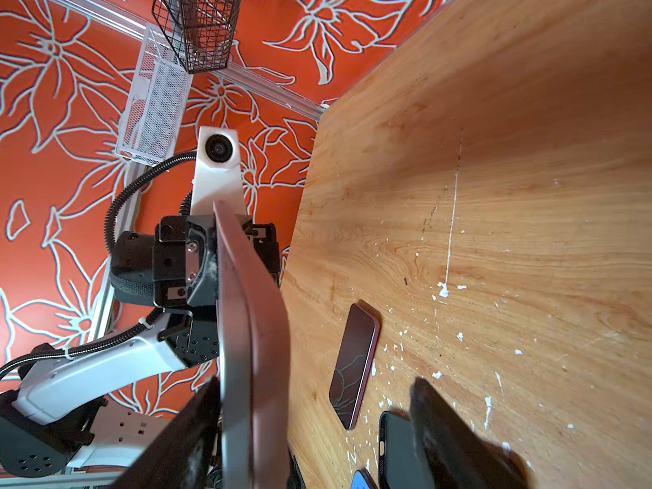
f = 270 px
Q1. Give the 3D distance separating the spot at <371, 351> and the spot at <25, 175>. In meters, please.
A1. About 0.82 meters

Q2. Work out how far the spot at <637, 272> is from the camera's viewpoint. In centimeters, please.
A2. About 17 centimeters

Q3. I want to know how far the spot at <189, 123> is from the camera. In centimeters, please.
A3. About 71 centimeters

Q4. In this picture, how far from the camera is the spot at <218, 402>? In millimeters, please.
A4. About 92 millimeters

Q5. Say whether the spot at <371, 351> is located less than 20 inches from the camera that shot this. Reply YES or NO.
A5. YES

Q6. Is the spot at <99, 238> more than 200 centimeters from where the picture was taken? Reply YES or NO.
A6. NO

